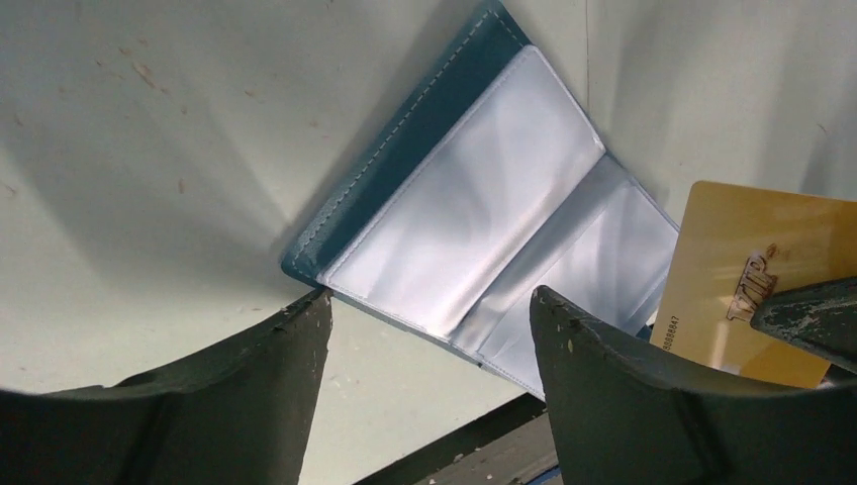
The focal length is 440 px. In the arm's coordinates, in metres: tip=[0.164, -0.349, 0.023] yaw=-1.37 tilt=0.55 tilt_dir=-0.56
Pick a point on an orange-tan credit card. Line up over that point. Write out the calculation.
Orange-tan credit card: at (766, 243)
Spot straight below the gripper: (410, 276)
Error right in the picture ≈ 0.101 m
Error up in the picture ≈ 0.021 m
Picture right, in the arm's axes = (cos(yaw), sin(yaw)) = (cos(-1.37), sin(-1.37)) = (0.199, -0.980)
Picture up, in the arm's axes = (-sin(yaw), cos(yaw)) = (0.980, 0.199)
Move = error right * picture right + error up * picture up = 0.101 * (0.199, -0.980) + 0.021 * (0.980, 0.199) = (0.041, -0.095) m
Target = tip + move = (0.164, -0.349) + (0.041, -0.095) = (0.205, -0.444) m
Length of the move = sqrt(0.041^2 + (-0.095)^2) = 0.103 m
Lined up before the move (within 0.02 m)? 0.103 >= 0.02, so no
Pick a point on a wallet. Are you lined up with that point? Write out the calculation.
Wallet: at (486, 206)
Spot straight below the gripper: (410, 276)
Error right in the picture ≈ 0.030 m
Error up in the picture ≈ 0.023 m
Picture right, in the arm's axes = (cos(yaw), sin(yaw)) = (cos(-1.37), sin(-1.37)) = (0.199, -0.980)
Picture up, in the arm's axes = (-sin(yaw), cos(yaw)) = (0.980, 0.199)
Move = error right * picture right + error up * picture up = 0.030 * (0.199, -0.980) + 0.023 * (0.980, 0.199) = (0.029, -0.025) m
Target = tip + move = (0.164, -0.349) + (0.029, -0.025) = (0.193, -0.374) m
Length of the move = sqrt(0.029^2 + (-0.025)^2) = 0.038 m
Lined up (within 0.02 m)? 0.038 >= 0.02, so no
